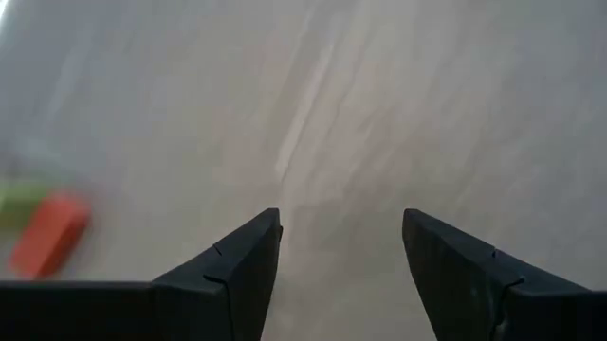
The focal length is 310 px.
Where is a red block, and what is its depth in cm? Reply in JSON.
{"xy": [60, 218], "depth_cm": 21.5}
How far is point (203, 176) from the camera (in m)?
0.214
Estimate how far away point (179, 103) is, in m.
0.221
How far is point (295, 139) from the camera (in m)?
0.204
